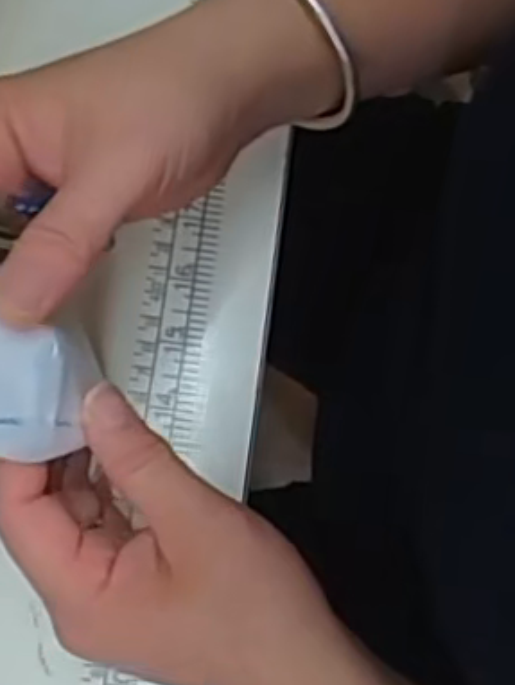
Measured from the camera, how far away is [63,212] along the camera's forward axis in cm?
28.9

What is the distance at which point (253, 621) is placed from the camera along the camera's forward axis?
298 millimetres

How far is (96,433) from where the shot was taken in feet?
1.01

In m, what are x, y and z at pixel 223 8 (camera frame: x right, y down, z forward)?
(-0.011, -0.101, 0.324)

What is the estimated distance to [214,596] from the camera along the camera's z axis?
298 millimetres

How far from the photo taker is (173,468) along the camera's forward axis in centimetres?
31.0

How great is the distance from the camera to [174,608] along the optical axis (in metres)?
0.29

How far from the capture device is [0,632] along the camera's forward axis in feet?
1.20

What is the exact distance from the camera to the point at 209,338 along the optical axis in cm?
40.0

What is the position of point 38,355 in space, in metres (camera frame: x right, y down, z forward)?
(-0.062, 0.004, 0.292)

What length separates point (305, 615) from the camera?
0.30 meters

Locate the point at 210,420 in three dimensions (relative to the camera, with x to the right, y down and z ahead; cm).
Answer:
(-1.8, 3.0, 39.0)
